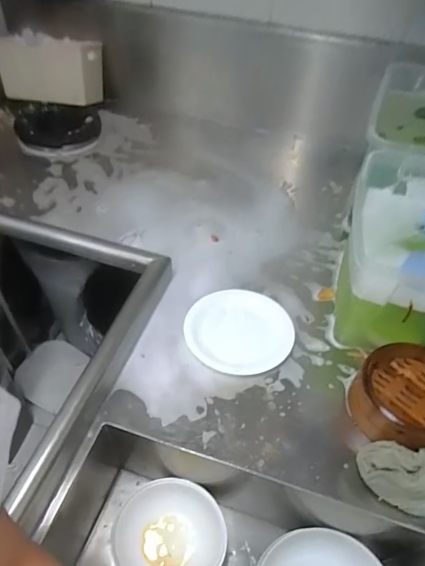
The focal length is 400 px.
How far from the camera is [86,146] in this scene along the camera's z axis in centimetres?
116.0

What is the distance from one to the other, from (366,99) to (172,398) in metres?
0.983

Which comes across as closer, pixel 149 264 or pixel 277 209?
pixel 149 264

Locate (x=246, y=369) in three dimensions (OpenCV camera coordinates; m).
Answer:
(0.057, 0.151, 0.663)

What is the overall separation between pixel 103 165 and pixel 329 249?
622 mm

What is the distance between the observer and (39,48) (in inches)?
50.04

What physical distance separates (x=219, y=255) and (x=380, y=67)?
64.7 centimetres

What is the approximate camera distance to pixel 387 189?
82.7 cm

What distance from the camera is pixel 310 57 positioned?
1208 mm

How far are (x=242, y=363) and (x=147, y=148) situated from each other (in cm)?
76.9

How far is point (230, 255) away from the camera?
897mm

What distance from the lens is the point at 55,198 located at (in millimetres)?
977

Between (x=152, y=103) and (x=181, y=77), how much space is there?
117 millimetres

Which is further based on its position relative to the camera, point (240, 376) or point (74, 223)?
point (74, 223)

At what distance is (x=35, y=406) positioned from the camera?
1444 millimetres

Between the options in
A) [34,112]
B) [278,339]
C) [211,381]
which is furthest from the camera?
[34,112]

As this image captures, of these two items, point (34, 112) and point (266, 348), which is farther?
point (34, 112)

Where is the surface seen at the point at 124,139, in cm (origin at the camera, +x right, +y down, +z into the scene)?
(-24.8, -36.8, 122.6)

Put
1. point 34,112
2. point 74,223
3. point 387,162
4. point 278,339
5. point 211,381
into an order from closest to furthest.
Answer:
1. point 211,381
2. point 278,339
3. point 387,162
4. point 74,223
5. point 34,112

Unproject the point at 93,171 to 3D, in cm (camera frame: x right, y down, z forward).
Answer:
(-30.2, -25.6, 108.9)

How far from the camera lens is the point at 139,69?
4.602ft

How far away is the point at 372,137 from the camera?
2.720 ft

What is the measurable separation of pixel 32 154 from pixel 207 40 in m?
0.544
